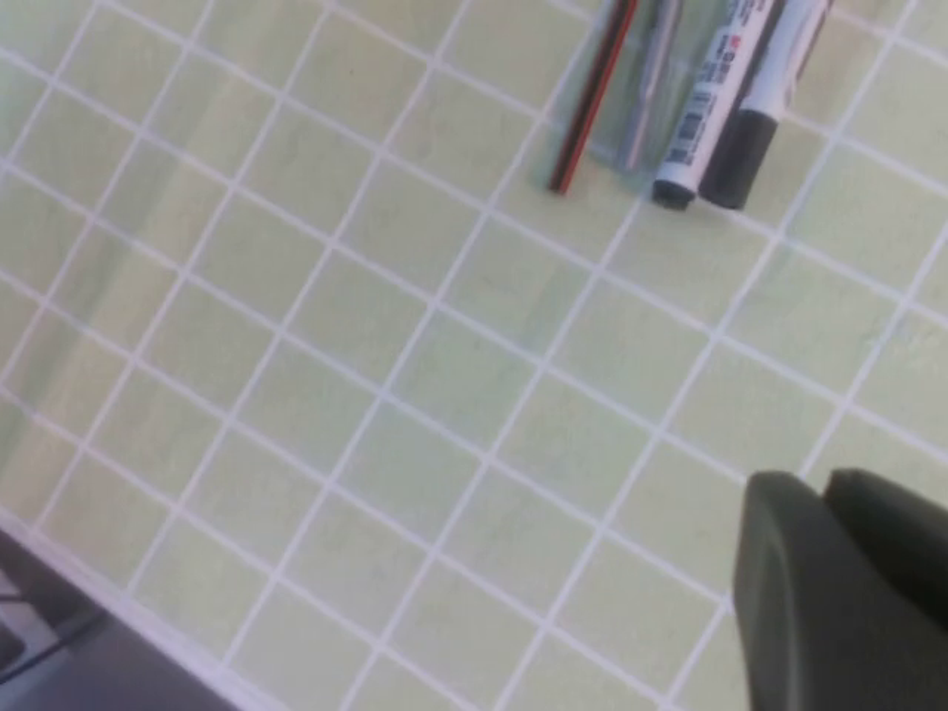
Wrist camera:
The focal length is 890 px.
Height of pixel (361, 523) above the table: 0.0 inches.
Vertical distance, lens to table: 12.9 inches.
